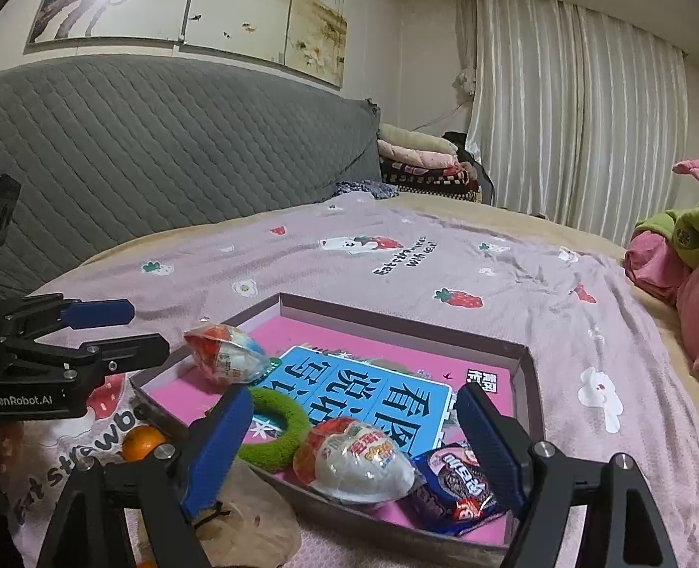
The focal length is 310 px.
> What depth would a depth sensor at the camera report for the point at (146, 89)?
582 mm
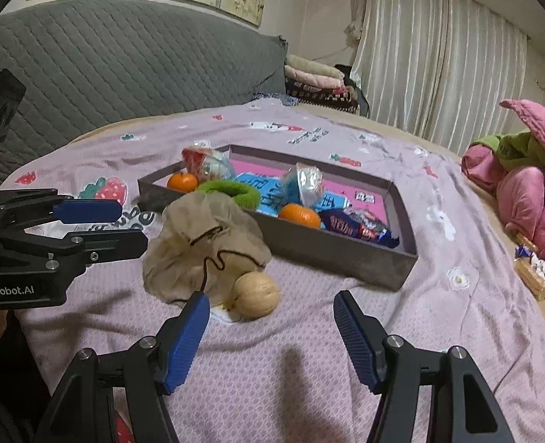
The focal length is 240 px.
> What depth would a depth sensor at the camera report for the point at (204, 55)?
912 mm
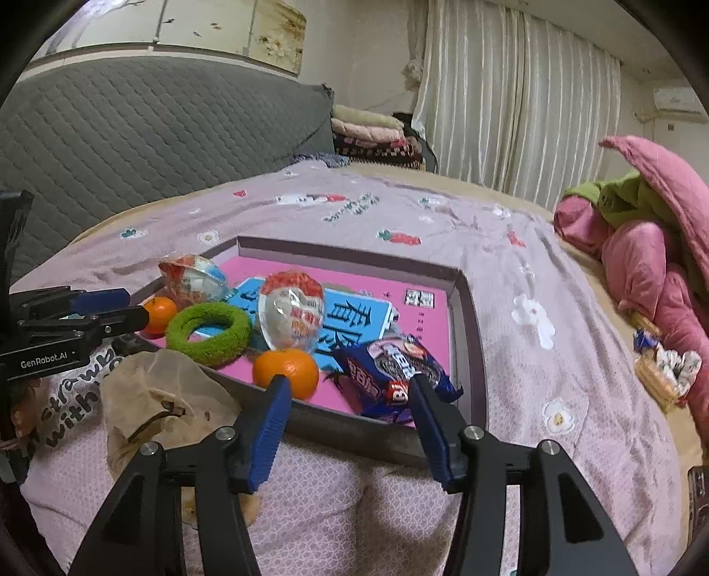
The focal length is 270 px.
> What depth would a depth sensor at the camera report for the point at (582, 330)?
257 mm
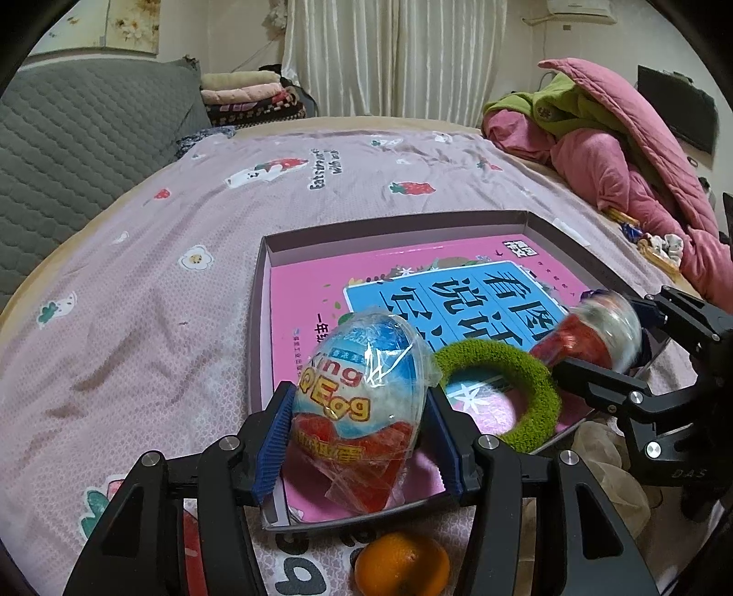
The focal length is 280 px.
> What depth would a depth sensor at the camera report for the point at (456, 446)?
73 mm
